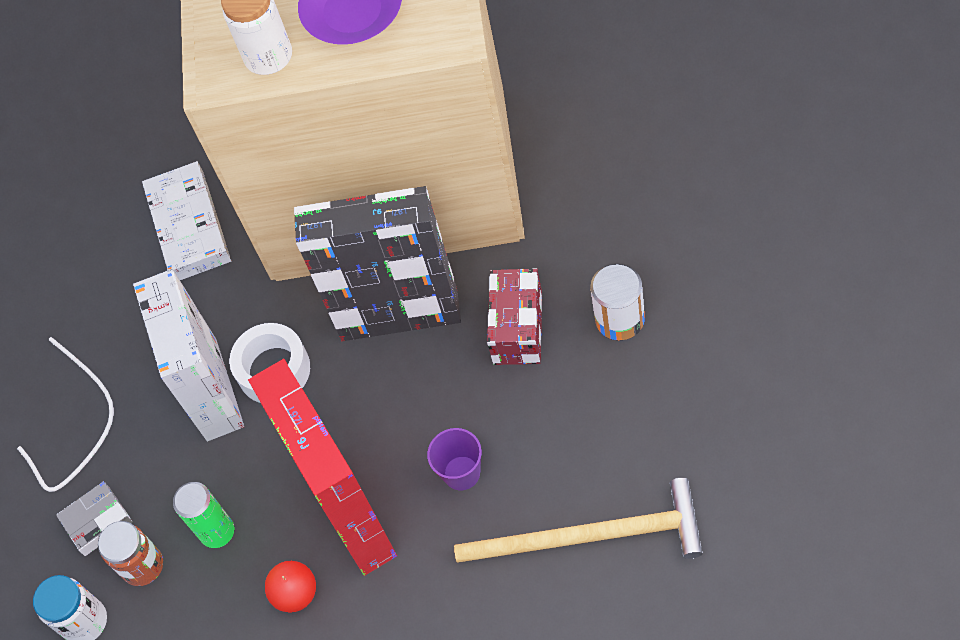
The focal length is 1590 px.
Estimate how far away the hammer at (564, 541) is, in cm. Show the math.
Physical size ≈ 33.7 cm
Opposite edges: (457, 562), (695, 516)
Size in pixels = √((695 - 457)² + (562 - 516)²) = 242 px
Distance from the camera = focal length · physical size / size in pixels = 1590 · 33.7 / 242 = 221.4 cm
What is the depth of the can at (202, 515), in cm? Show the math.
Physical size ≈ 5.0 cm
Opposite edges: (189, 526), (218, 503)
Size in pixels = √((218 - 189)² + (526 - 503)²) = 37 px
Distance from the camera = focal length · physical size / size in pixels = 1590 · 5.0 / 37 = 214.9 cm
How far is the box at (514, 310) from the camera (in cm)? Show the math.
Physical size ≈ 13.9 cm
Opposite edges: (514, 269), (514, 363)
Size in pixels = 363 - 269 = 94 px
Distance from the camera = focal length · physical size / size in pixels = 1590 · 13.9 / 94 = 235.1 cm
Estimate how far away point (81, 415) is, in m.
2.423
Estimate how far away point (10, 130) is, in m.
2.695
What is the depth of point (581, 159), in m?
2.517
